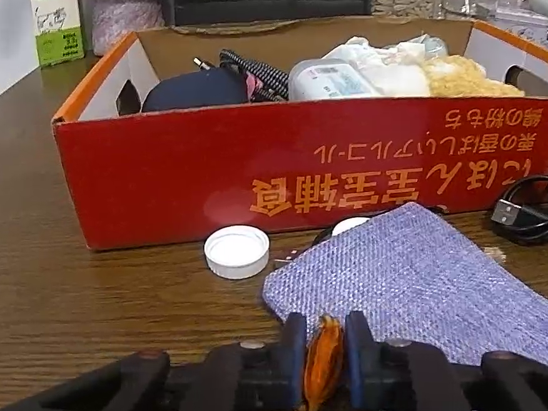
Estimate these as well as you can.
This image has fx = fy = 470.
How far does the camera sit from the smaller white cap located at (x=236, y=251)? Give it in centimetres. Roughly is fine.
Approx. 21 cm.
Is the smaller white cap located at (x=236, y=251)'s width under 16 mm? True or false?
False.
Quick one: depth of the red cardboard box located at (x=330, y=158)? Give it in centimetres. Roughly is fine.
Approx. 22 cm.
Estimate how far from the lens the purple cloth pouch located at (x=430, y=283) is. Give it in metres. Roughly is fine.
Approx. 0.20 m.
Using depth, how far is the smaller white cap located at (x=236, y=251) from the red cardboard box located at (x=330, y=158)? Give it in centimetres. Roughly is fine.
Approx. 6 cm.
